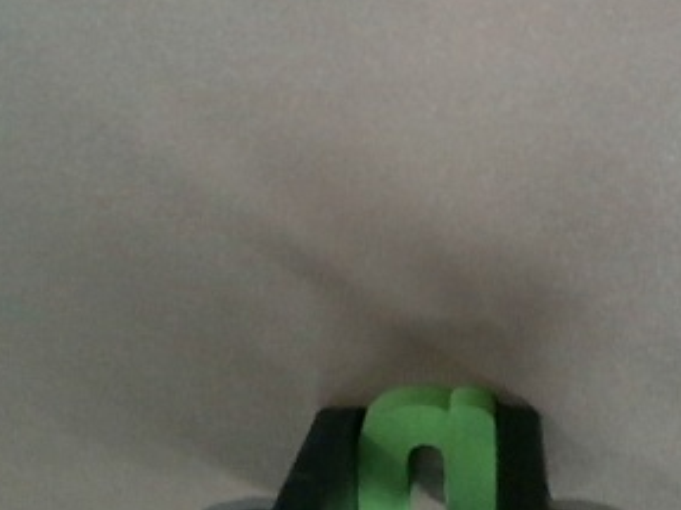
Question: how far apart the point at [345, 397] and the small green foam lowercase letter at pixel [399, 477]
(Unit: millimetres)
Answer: About 16 mm.

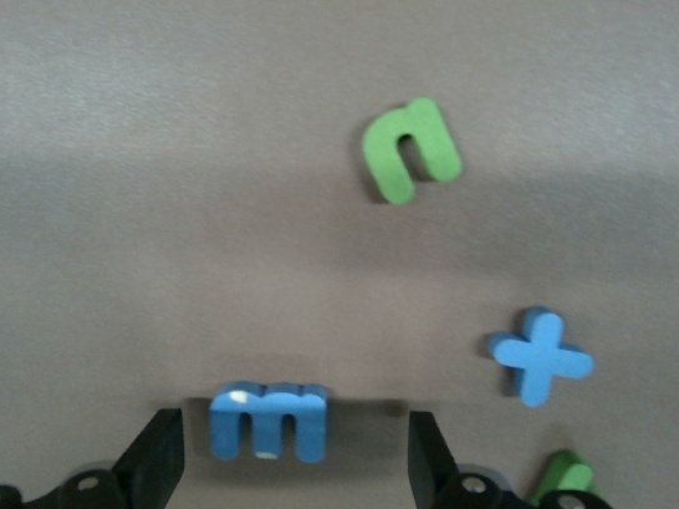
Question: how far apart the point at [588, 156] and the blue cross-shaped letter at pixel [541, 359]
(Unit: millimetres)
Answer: About 61 mm.

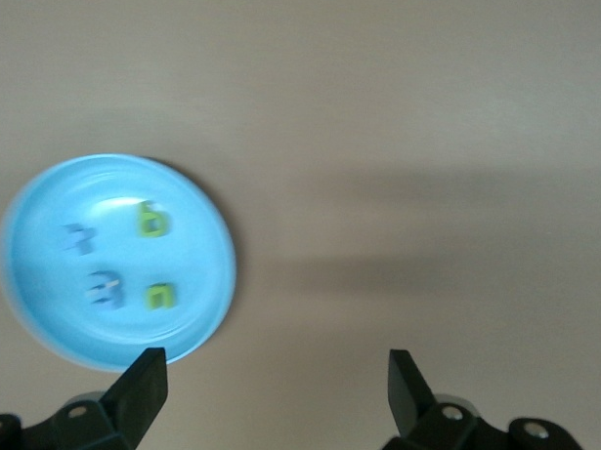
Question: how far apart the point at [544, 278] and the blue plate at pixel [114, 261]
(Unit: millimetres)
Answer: About 419 mm.

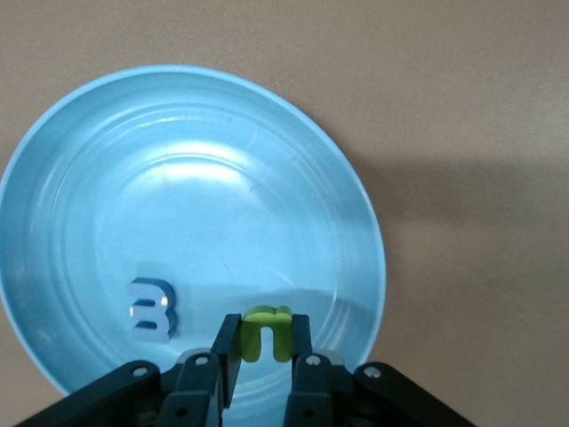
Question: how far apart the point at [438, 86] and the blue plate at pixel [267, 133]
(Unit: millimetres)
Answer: About 85 mm.

